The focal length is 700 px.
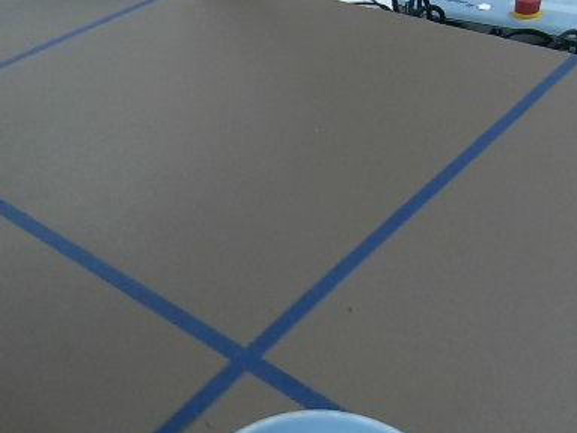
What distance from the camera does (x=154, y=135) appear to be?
19.88 inches

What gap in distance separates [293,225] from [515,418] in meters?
0.169

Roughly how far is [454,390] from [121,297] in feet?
0.580

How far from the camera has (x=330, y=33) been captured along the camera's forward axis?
2.068 ft

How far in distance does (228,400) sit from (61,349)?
93 millimetres

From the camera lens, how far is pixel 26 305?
0.366 meters

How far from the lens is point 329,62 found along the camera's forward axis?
1.914 ft

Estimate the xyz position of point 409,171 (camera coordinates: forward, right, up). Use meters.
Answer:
(0.452, 0.077, 0.029)

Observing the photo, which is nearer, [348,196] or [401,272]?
[401,272]

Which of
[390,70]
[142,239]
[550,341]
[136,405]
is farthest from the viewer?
[390,70]

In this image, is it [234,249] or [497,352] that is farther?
[234,249]

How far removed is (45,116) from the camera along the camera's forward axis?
534 millimetres

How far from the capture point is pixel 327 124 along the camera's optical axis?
50.5 centimetres

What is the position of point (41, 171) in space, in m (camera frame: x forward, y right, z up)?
(0.473, -0.169, 0.031)

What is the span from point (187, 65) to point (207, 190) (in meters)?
0.190

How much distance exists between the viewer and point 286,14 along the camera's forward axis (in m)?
0.670

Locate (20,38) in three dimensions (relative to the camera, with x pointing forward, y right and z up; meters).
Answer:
(0.658, -0.254, 0.168)

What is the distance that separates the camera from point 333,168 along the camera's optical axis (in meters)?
0.458

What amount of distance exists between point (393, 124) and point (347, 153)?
5.0 cm

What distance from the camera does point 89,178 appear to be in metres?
0.462

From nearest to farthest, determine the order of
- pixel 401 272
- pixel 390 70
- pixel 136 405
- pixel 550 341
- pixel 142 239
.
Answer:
pixel 136 405 < pixel 550 341 < pixel 401 272 < pixel 142 239 < pixel 390 70

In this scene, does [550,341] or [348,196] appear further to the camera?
[348,196]

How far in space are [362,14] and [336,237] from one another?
33.1cm
